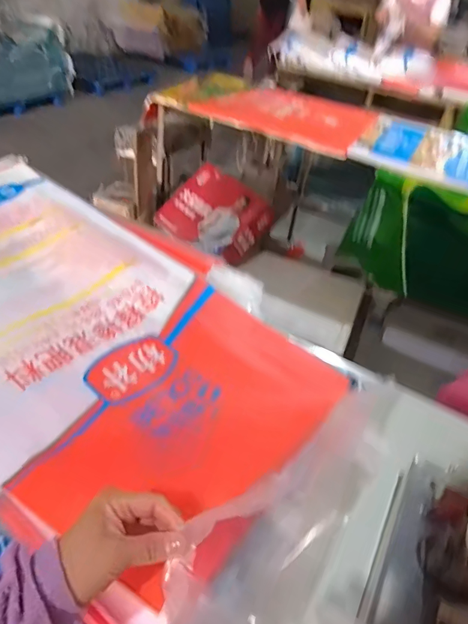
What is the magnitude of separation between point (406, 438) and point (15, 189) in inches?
33.80

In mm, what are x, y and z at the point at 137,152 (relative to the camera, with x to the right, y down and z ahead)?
(-361, -594, 1574)

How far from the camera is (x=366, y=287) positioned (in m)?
1.840

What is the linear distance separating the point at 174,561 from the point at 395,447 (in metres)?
0.394

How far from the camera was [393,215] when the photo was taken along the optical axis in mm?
1558

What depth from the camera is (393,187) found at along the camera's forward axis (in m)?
1.479

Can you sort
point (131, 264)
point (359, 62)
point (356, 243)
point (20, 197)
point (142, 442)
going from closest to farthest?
point (142, 442), point (131, 264), point (20, 197), point (356, 243), point (359, 62)

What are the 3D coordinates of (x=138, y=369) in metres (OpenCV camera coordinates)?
(-0.138, 0.082, 0.607)

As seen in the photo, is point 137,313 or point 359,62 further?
point 359,62

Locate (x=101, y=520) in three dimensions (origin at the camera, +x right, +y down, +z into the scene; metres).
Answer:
(-0.104, 0.163, 0.330)

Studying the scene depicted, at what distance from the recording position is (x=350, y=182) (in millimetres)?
2351

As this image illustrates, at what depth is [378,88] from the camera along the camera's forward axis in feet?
8.027

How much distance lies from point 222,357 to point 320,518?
0.897 feet

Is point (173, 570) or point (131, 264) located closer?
point (173, 570)

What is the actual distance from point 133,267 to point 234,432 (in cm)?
34.1

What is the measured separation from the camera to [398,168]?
4.694 ft

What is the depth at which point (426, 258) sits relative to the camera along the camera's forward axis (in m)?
1.623

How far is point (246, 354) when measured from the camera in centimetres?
66.8

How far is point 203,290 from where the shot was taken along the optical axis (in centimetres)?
73.2

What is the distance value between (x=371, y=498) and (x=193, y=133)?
1.801 meters

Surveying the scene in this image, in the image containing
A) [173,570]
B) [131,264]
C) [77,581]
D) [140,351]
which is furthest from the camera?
[131,264]

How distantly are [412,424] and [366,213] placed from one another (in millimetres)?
1157

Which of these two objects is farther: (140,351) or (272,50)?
(272,50)
